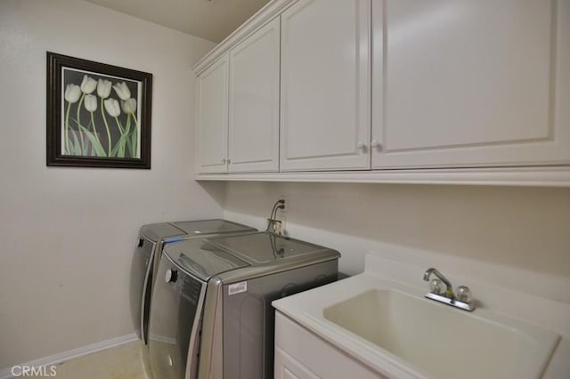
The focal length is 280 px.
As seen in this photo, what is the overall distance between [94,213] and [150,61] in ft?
4.17

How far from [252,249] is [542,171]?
3.84ft

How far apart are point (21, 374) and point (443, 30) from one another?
2.91 meters

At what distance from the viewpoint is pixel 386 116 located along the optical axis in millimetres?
979

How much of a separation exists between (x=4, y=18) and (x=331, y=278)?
8.33 feet

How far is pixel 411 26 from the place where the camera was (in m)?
0.90

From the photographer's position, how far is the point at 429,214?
117cm

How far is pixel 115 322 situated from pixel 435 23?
2699 millimetres

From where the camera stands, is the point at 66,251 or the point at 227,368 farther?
the point at 66,251

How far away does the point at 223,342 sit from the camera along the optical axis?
1.04m

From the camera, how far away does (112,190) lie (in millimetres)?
2115

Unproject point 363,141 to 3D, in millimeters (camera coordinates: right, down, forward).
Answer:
(300, -181, 1048)

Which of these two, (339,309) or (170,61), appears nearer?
(339,309)

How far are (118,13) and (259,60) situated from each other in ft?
4.44

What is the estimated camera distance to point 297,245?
1.54 metres

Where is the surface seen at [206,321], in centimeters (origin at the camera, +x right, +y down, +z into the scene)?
(-29, 49, 103)

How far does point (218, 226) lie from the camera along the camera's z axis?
2.17m

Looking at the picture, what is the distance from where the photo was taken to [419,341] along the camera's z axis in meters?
1.07

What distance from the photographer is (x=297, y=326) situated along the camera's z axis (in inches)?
38.0

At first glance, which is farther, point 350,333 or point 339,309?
point 339,309

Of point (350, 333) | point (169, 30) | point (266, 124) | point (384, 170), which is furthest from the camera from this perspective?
point (169, 30)

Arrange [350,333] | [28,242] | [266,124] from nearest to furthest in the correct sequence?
[350,333] → [266,124] → [28,242]

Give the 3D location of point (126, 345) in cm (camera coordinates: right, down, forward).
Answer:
(-123, 122, 215)
